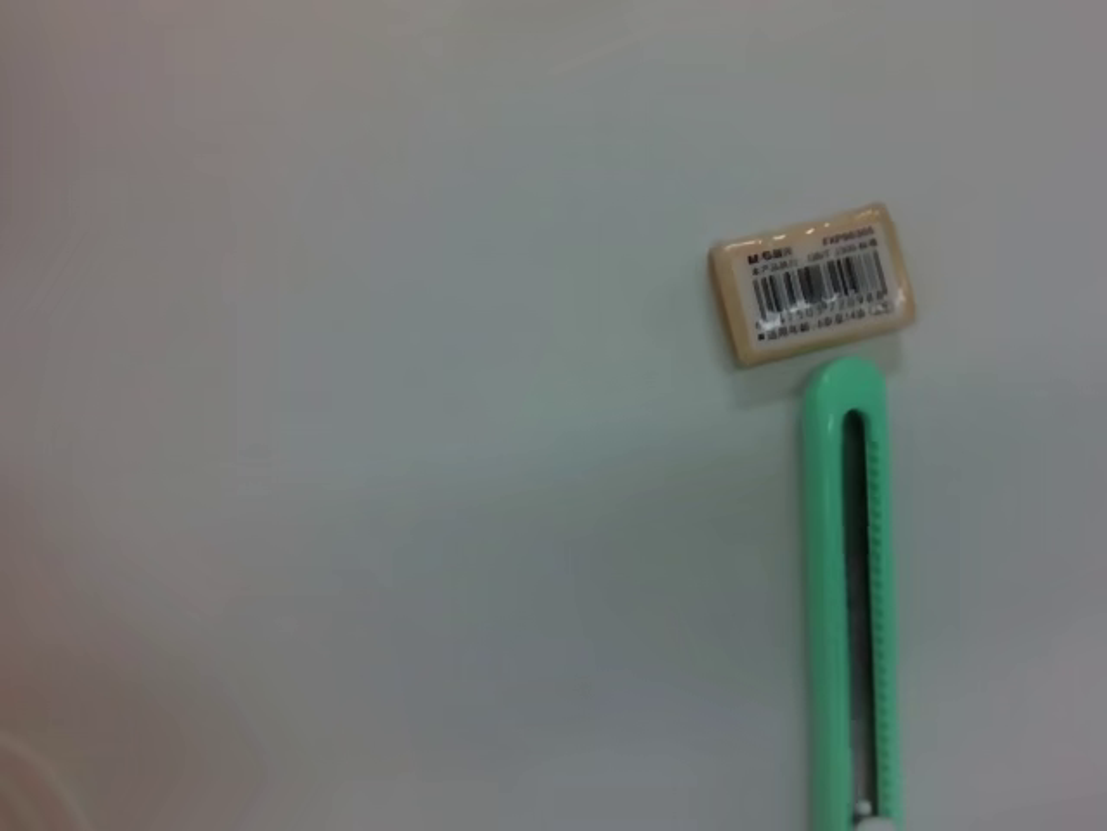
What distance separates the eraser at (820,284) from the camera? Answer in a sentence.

Its depth is about 19 cm.

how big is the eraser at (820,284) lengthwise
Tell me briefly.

Roughly 3 cm.

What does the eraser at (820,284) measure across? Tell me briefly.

Maybe 2 cm.

